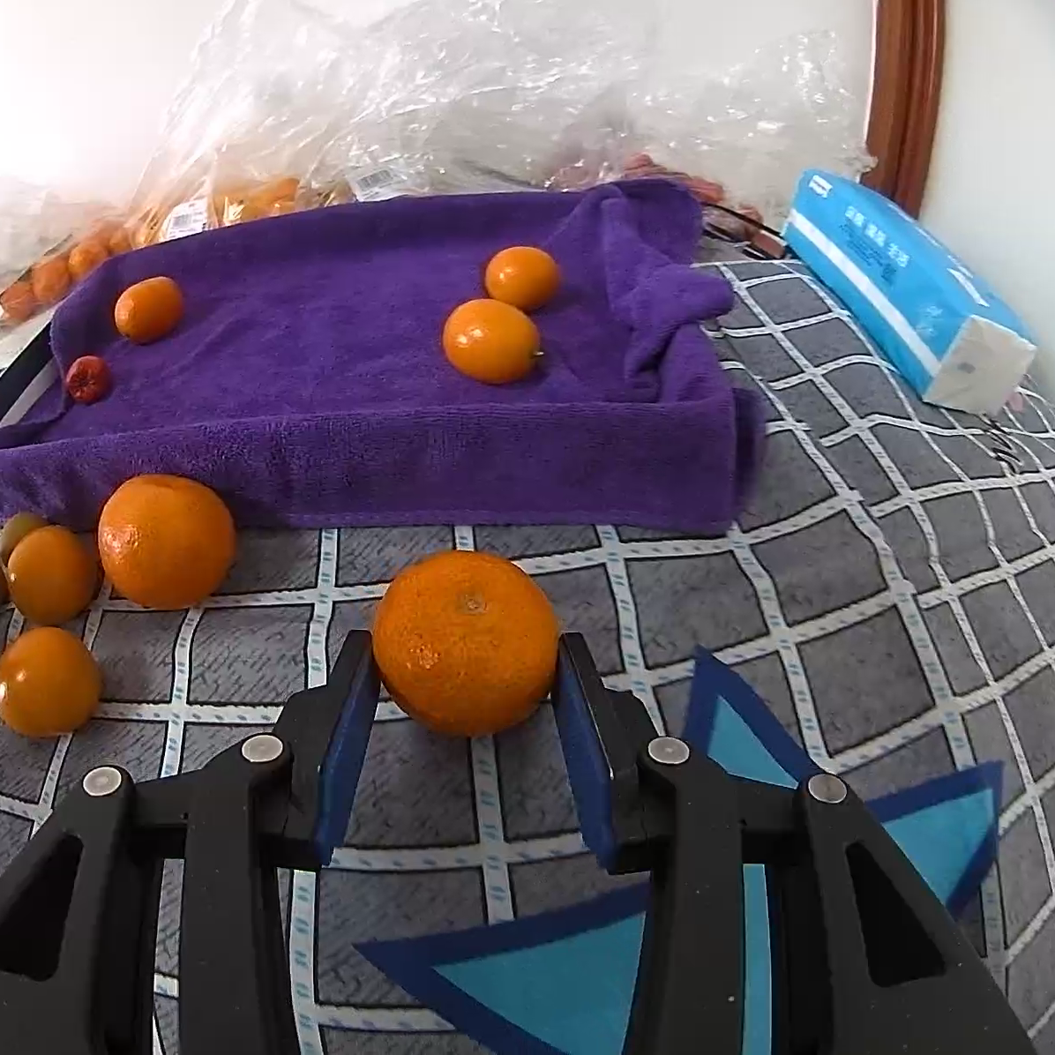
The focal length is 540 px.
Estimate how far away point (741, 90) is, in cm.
29.3
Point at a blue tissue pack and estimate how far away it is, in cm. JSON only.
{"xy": [906, 288], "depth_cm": 17.9}
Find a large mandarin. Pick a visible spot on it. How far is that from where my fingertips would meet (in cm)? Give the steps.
Where the fingertips would meet: at (469, 658), depth ≈ 12.9 cm
Large mandarin: at (466, 639), depth ≈ 9.8 cm
Forward = object depth − fingertip depth = 9.8 − 12.9 = -3.1 cm
Right of the fingertips ≈ -0.1 cm
Down from the fingertips ≈ -1.2 cm
Distance = √(forward² + right² + down²) = √((-3.1)² + (-0.1)² + (-1.2)²) = 3.3 cm
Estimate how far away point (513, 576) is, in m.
0.111
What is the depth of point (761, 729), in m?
0.113
